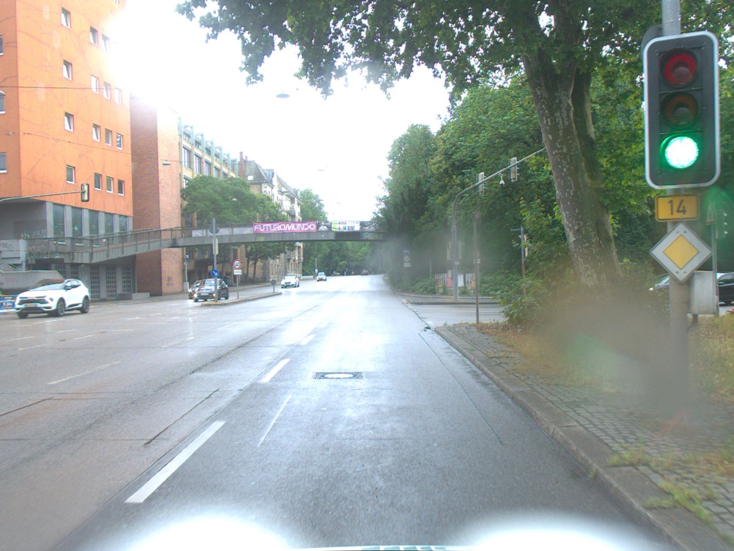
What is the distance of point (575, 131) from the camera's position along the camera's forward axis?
64.1 feet

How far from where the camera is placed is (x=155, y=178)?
245 ft

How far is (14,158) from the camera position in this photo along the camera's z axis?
172ft

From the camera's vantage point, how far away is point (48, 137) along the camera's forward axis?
5591cm

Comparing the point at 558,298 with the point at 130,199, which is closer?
the point at 558,298

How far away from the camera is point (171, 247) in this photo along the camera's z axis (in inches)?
2746

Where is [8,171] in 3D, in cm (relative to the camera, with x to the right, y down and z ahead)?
(-2522, -699, 5261)

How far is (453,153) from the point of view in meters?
55.7

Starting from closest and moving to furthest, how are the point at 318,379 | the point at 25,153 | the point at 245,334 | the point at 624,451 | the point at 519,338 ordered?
the point at 624,451 → the point at 318,379 → the point at 519,338 → the point at 245,334 → the point at 25,153

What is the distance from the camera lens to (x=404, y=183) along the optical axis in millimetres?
67229

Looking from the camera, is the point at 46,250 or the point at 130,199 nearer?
the point at 46,250

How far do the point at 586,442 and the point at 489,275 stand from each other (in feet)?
162

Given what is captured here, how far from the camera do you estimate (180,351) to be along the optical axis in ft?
53.4

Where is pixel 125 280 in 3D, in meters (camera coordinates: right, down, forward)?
(-21.93, 0.43, 67.90)

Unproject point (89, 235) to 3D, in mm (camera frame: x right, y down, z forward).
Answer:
(-22849, -3109, 61420)

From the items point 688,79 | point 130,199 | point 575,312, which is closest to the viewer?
point 688,79

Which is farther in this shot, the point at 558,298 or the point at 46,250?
the point at 46,250

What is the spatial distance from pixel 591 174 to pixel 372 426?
1424 cm

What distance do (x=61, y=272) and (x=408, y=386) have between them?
5283 centimetres

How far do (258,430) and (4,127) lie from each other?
52.3 meters

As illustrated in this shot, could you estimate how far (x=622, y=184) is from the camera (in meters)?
20.6

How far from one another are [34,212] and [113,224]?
1042cm

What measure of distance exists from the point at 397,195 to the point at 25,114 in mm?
31010
